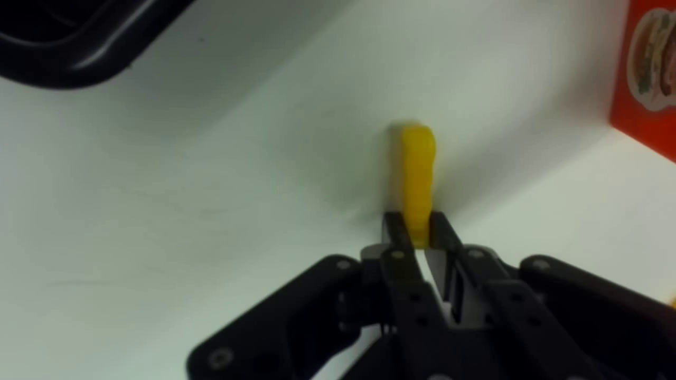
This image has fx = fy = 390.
(1) depth of the point at (106, 230)
[a] 17.2 centimetres
[b] 32.6 centimetres
Solution: [a] 17.2 centimetres
(2) please estimate depth for the point at (611, 66)
[a] 29.4 centimetres
[b] 15.4 centimetres
Solution: [b] 15.4 centimetres
(3) Determine the distance from the point at (567, 132) to the yellow chip at (418, 179).
[a] 6.8 centimetres
[b] 3.3 centimetres
Solution: [a] 6.8 centimetres
(4) Please tell me the depth of the yellow chip at (418, 179) as seen from the camera.
[a] 15.9 centimetres
[b] 10.0 centimetres
Solution: [a] 15.9 centimetres
(5) Which is at a greater distance from the camera, the point at (411, 249) or the point at (567, 132)?
[a] the point at (411, 249)
[b] the point at (567, 132)
Solution: [b] the point at (567, 132)
(6) So how far away from us is the point at (491, 174) in this picture?
[a] 30.4 centimetres
[b] 17.1 centimetres
[c] 9.6 centimetres
Solution: [b] 17.1 centimetres
(7) need distance the point at (237, 74) to the point at (106, 230)
[a] 9.3 centimetres
[b] 4.6 centimetres
Solution: [a] 9.3 centimetres
(8) Range to the point at (585, 94)?
[a] 15.9 centimetres
[b] 11.0 centimetres
[c] 7.7 centimetres
[d] 5.3 centimetres
Solution: [a] 15.9 centimetres
